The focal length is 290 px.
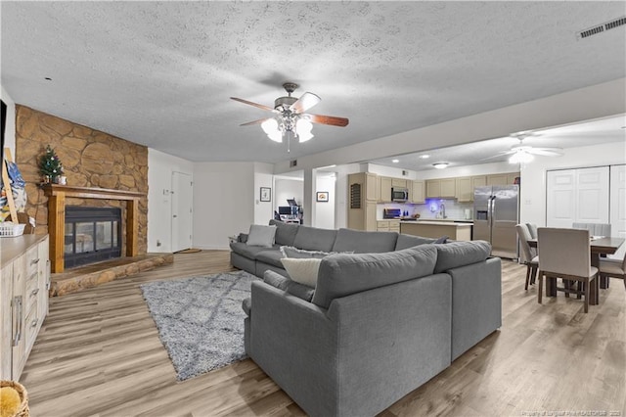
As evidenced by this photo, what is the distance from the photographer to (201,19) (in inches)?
74.4

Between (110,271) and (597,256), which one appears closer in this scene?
(597,256)

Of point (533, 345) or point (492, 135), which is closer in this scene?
point (533, 345)

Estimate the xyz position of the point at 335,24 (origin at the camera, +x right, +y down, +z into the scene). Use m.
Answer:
(0.15, -1.23, 1.94)

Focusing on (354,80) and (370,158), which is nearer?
(354,80)

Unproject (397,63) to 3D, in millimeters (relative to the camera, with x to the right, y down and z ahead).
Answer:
(720, -1236, 2455)

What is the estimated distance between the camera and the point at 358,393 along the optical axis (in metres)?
1.46

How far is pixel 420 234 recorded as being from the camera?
21.1ft

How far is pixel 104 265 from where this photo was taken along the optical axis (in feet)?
14.7

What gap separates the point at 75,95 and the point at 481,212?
308 inches

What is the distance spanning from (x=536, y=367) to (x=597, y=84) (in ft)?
9.14

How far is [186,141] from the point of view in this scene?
17.6 feet

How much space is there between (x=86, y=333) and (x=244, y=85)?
272cm

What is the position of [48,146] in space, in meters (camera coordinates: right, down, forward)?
(-3.60, -0.84, 3.92)

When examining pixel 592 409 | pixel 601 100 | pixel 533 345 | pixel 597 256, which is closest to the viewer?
pixel 592 409

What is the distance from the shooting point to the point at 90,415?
1584mm

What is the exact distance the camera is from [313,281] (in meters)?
1.77

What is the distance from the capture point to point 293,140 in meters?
5.40

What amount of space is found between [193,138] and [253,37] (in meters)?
3.52

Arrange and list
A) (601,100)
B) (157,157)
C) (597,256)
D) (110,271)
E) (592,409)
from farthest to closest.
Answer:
(157,157)
(110,271)
(597,256)
(601,100)
(592,409)

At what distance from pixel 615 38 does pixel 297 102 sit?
2.42 meters

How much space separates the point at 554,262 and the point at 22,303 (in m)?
5.04

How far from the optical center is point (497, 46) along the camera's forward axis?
2.19 meters
